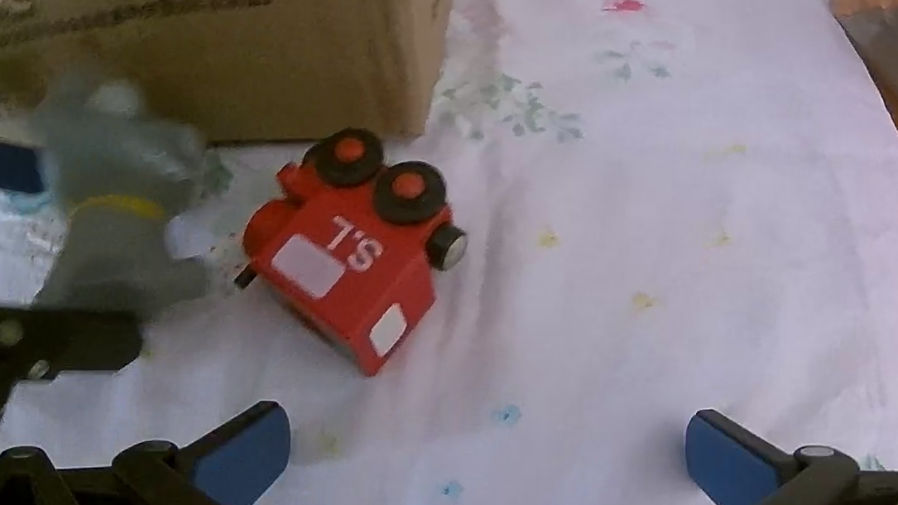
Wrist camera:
Q1. Find the true width of the train.
(A) 0.080 m
(B) 0.120 m
(C) 0.180 m
(D) 0.053 m
A1. D

Q2. distance between the grey toy at pixel [113, 215] and the train at pixel [353, 265]?
(A) 0.017 m
(B) 0.034 m
(C) 0.134 m
(D) 0.067 m
A2. D

Q3. Depth to the box, please.
(A) 0.102 m
(B) 0.148 m
(C) 0.214 m
A3. B

